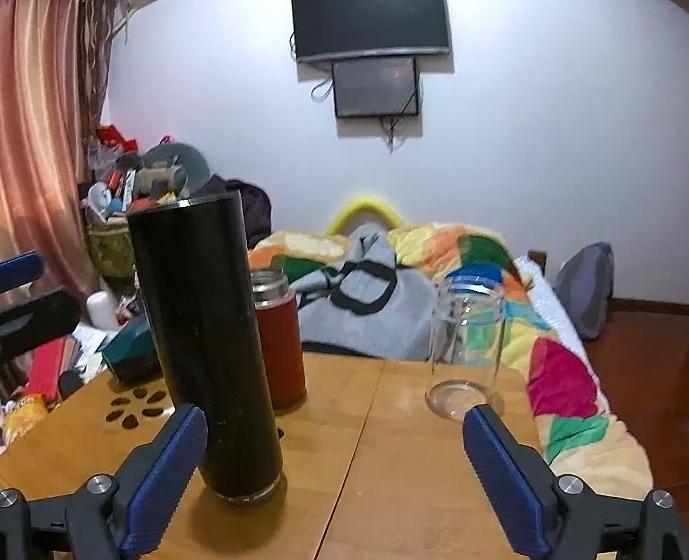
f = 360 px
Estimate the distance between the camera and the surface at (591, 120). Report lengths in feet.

4.5

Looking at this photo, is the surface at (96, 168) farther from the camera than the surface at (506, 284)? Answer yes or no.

Yes.

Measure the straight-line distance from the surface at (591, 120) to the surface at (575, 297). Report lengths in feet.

2.9

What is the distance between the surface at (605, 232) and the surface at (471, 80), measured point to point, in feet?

3.4

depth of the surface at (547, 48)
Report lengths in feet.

4.2

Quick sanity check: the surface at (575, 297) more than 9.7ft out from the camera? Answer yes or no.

No.

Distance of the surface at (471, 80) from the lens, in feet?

4.8

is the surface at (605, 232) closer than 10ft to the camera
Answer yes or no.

Yes.

